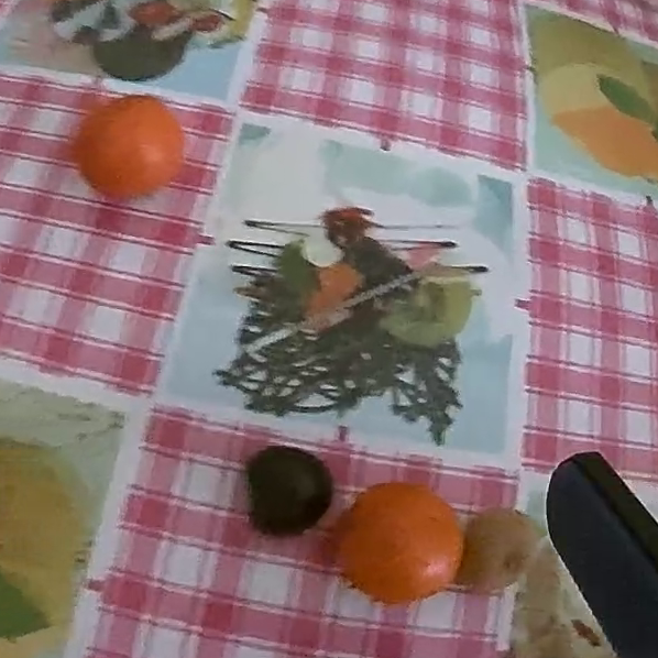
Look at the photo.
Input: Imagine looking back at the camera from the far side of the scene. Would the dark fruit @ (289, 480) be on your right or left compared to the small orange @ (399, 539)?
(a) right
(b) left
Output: (a)
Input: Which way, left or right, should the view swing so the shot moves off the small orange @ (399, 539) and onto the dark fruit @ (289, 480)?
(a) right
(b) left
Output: (b)
